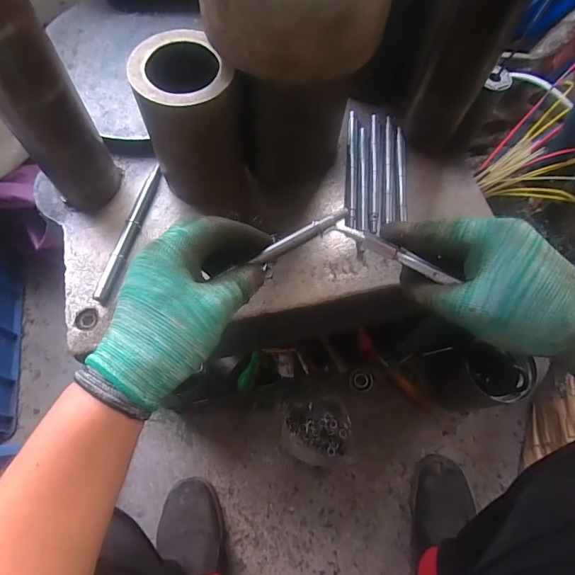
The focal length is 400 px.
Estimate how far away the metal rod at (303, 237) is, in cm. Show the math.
Opposite edges: (250, 264), (346, 210)
Real size ~ 8.5 cm
Size in pixels = sqrt((346 - 250)**2 + (264 - 210)**2) = 110 px
Depth = focal length * real size / size in pixels = 400 * 8.5 / 110 = 30.9 cm
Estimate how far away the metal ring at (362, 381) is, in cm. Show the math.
Opposite edges: (348, 380), (374, 380)
Real size ~ 5.1 cm
Size in pixels = 374 - 348 = 26 px
Depth = focal length * real size / size in pixels = 400 * 5.1 / 26 = 78.5 cm
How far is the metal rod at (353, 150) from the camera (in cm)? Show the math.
Opposite edges: (352, 111), (351, 224)
Real size ~ 13.0 cm
Size in pixels = sqrt((352 - 351)**2 + (224 - 111)**2) = 113 px
Depth = focal length * real size / size in pixels = 400 * 13.0 / 113 = 46.0 cm
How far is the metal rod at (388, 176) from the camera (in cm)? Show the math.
Opposite edges: (388, 116), (388, 222)
Real size ~ 12.1 cm
Size in pixels = 222 - 116 = 106 px
Depth = focal length * real size / size in pixels = 400 * 12.1 / 106 = 45.7 cm
